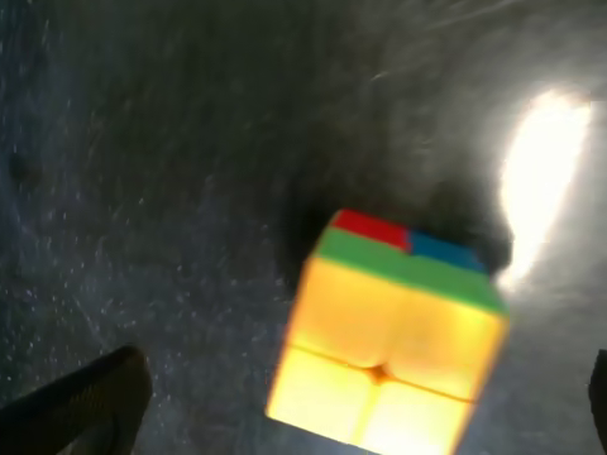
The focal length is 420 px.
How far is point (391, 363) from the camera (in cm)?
10.5
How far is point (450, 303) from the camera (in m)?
0.10
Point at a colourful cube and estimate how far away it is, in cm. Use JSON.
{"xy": [400, 321], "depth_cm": 10.2}
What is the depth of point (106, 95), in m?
0.15
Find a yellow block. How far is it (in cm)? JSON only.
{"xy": [320, 391], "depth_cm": 10.9}
